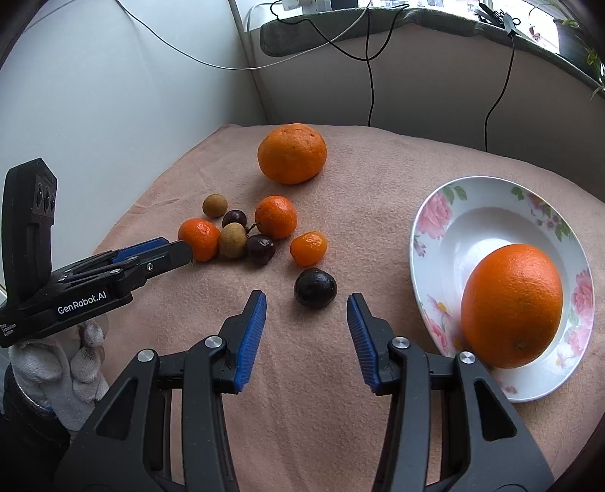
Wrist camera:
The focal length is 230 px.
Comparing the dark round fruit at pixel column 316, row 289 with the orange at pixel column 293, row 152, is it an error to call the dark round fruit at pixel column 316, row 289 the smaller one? No.
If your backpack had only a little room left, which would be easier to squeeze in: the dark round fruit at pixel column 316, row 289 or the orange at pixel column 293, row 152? The dark round fruit.
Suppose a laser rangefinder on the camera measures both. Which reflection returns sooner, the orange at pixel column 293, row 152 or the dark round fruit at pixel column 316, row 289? The dark round fruit.
